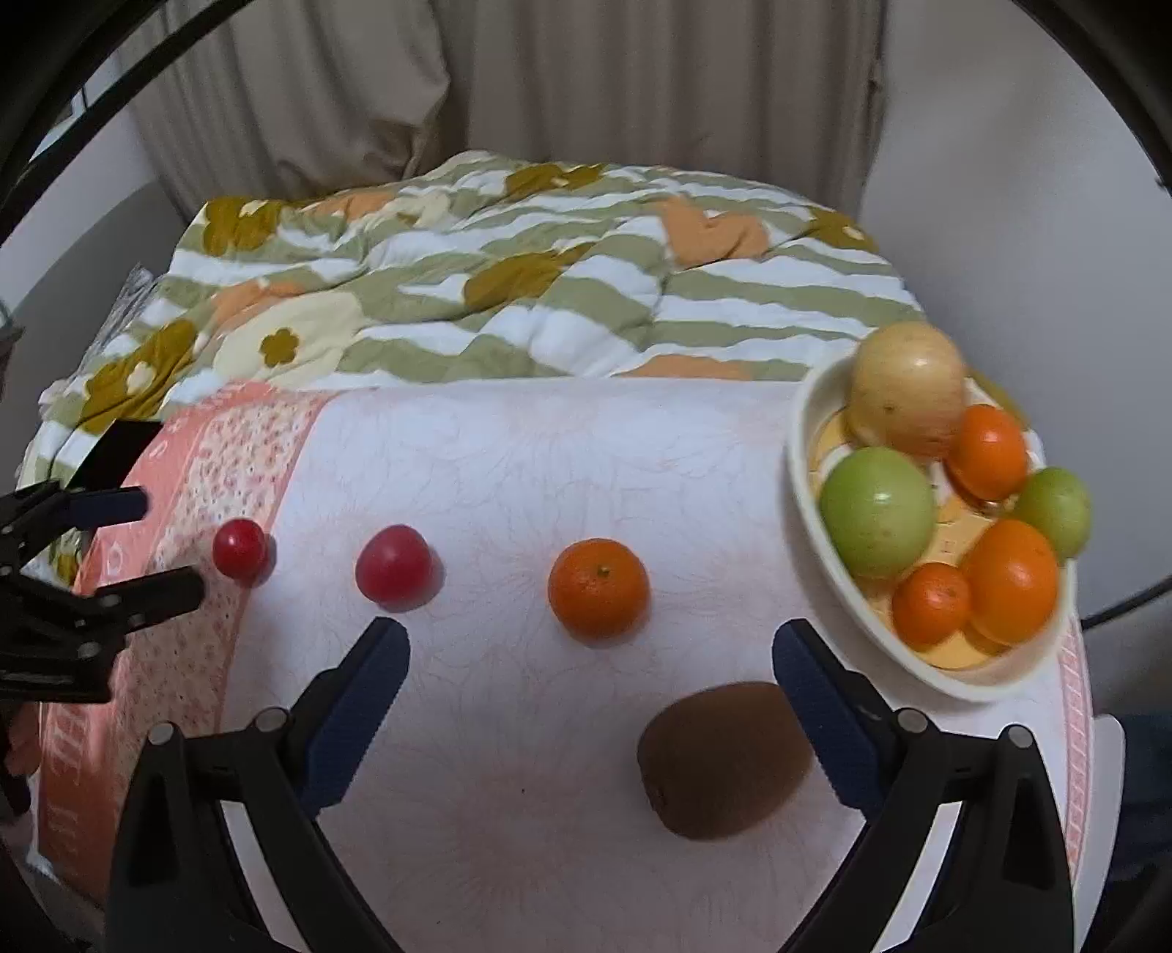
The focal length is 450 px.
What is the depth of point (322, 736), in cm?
6.2
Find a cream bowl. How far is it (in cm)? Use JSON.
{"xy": [951, 538], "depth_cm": 18.0}
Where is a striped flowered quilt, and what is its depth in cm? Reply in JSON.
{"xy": [528, 278], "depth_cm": 56.6}
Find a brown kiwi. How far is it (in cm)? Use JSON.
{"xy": [724, 755], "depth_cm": 11.3}
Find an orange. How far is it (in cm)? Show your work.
Position in the image: (599, 586)
Endpoints: (576, 542), (621, 636)
Span in pixels = √((621 − 576)² + (636 − 542)²) = 104 px
Physical span ≈ 3.8 cm
Depth = focal length × physical span / span in pixels = 450 × 3.8 / 104 = 16.4 cm
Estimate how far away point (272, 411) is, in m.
0.243
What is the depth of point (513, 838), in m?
0.129
